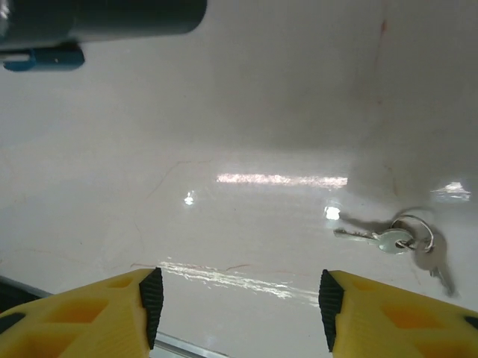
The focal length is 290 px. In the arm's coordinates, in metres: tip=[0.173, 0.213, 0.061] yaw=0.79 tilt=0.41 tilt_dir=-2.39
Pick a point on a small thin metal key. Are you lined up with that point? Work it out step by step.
Small thin metal key: pixel (390, 240)
Going straight down, the gripper lands at: (284, 210)
Error right in the image ≈ 0.045 m
Error up in the image ≈ -0.003 m
Image right, in the arm's axes = (cos(yaw), sin(yaw)) = (cos(0.79), sin(0.79)) = (0.704, 0.710)
Image up, in the arm's axes = (-sin(yaw), cos(yaw)) = (-0.710, 0.704)
Move = error right * image right + error up * image up = 0.045 * (0.704, 0.710) + (-0.003) * (-0.710, 0.704) = (0.034, 0.030) m
Goal = tip + move = (0.173, 0.213) + (0.034, 0.030) = (0.207, 0.243) m
Distance to move = sqrt(0.034^2 + 0.030^2) = 0.045 m
Lined up (within 0.02 m)? 0.045 >= 0.02, so no
